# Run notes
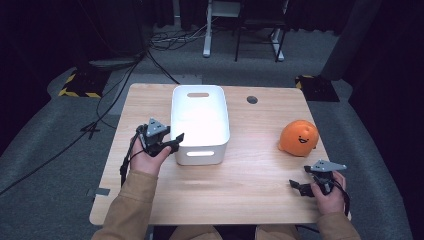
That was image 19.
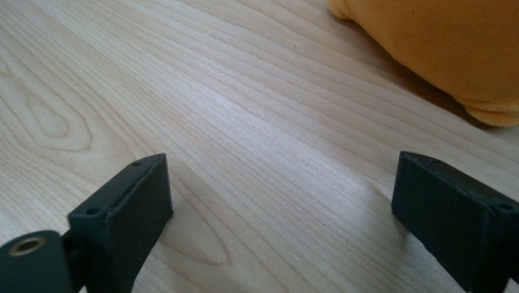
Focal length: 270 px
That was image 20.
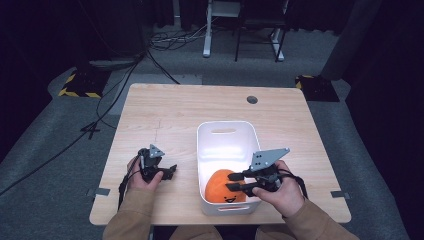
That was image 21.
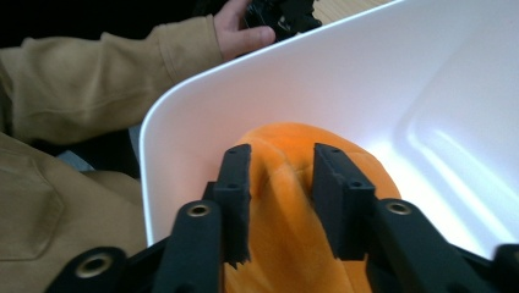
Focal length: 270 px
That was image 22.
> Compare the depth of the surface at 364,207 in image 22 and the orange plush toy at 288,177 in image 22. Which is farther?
the orange plush toy at 288,177 in image 22
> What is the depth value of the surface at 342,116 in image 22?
23.7cm
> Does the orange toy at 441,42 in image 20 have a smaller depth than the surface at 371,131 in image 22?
yes
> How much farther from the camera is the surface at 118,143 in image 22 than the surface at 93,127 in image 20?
25.1cm
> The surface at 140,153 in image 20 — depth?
11.3cm
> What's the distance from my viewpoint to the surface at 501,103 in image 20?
10.7cm
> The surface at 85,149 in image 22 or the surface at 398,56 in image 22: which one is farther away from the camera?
the surface at 85,149 in image 22
